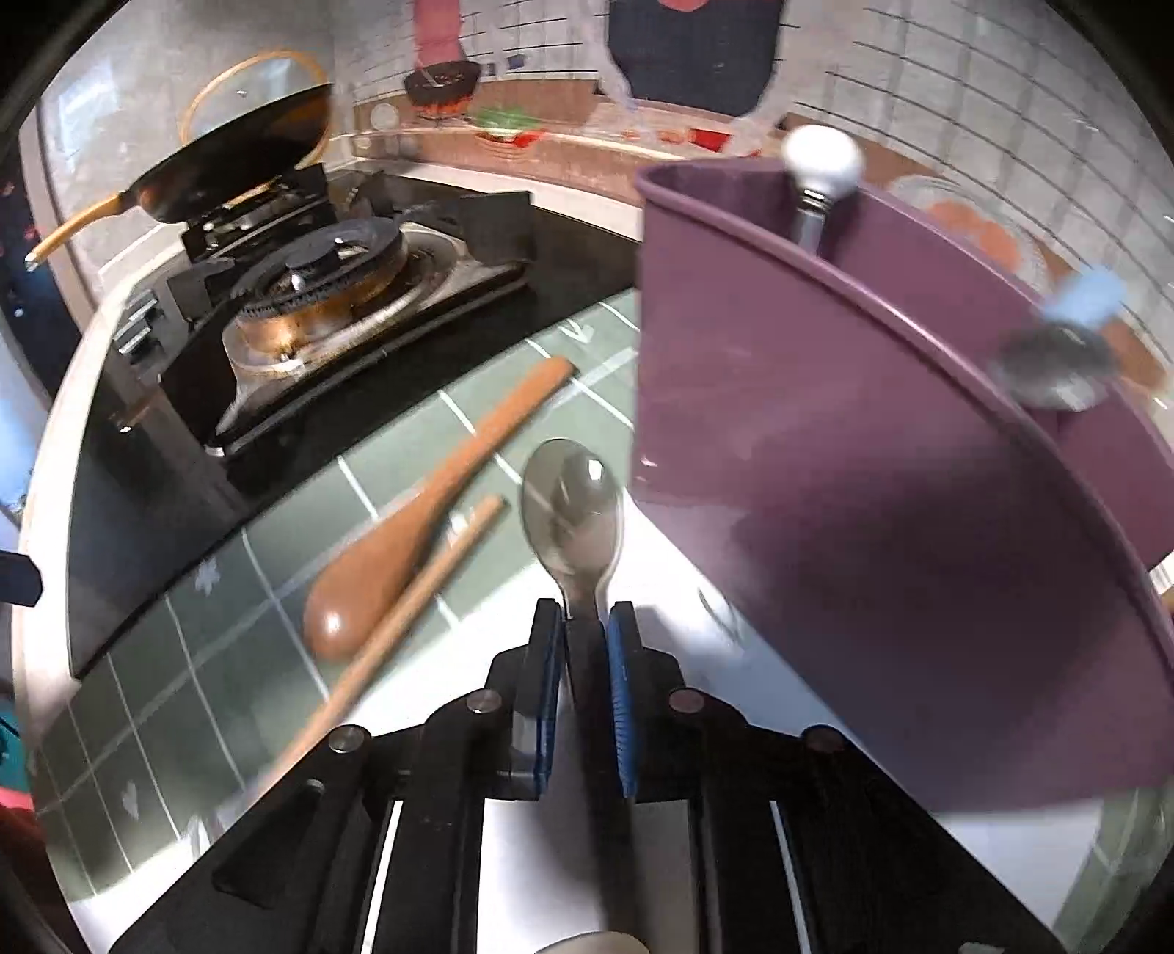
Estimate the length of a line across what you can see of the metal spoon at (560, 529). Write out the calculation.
Real size ≈ 3.2 cm
Opposite edges: (524, 529), (621, 529)
Apparent size = 621 - 524 = 97 px
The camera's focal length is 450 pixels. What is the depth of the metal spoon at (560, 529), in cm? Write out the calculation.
Depth = focal length · real size / apparent size = 450 · 3.2 / 97 = 14.8 cm
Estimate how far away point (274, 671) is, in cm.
11.3
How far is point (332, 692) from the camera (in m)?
0.113
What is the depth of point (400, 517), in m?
0.143
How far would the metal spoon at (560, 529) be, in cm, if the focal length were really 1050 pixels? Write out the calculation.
Depth = focal length · real size / apparent size = 1050 · 3.2 / 97 = 34.6 cm
